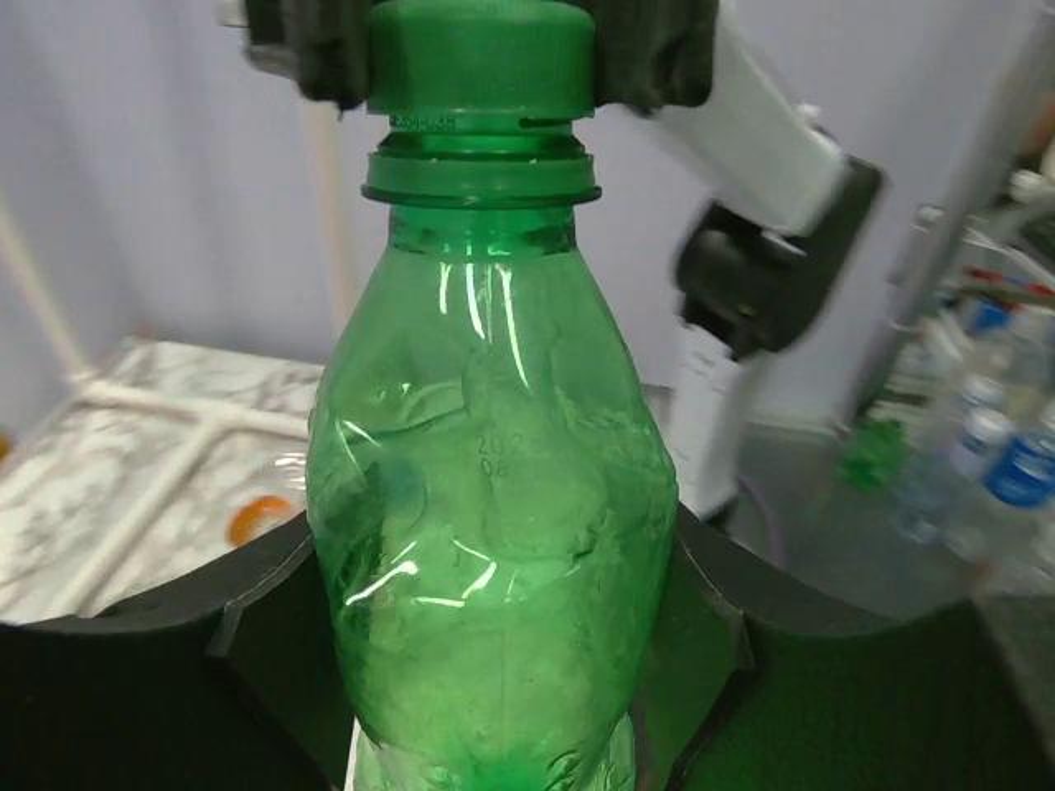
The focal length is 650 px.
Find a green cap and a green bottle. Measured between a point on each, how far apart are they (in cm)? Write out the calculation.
Green cap: pixel (515, 58), depth ≈ 7.2 cm
Green bottle: pixel (492, 490), depth ≈ 8.3 cm
Offset in the image plane ≈ 5.0 cm
Depth offset = 8.3 - 7.2 = 1.1 cm
Straight-line distance = sqrt(offset in the image plane^2 + depth offset^2) = sqrt(5.0^2 + 1.1^2) = 5.1 cm
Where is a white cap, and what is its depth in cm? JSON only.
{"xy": [986, 424], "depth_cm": 66.3}
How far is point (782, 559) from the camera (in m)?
0.730
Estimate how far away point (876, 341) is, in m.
0.813
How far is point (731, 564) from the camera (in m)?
0.091
